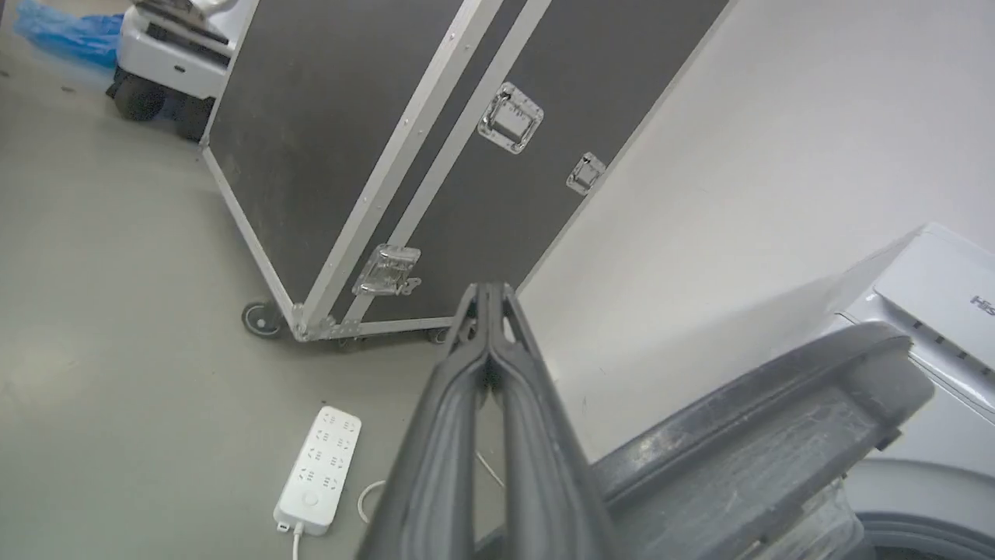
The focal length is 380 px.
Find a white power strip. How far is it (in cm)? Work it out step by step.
Position in the image: (319, 470)
Edges: (300, 522), (346, 413)
Size in pixels = sqrt((346 - 300)^2 + (522 - 413)^2) = 118 px
Physical size: about 23.3 cm
Distance = focal length * physical size / size in pixels = 380 * 23.3 / 118 = 75.0 cm
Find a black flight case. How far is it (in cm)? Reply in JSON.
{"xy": [388, 131], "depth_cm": 63.6}
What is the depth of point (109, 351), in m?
0.67
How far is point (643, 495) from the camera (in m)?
0.12
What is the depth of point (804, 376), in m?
0.14
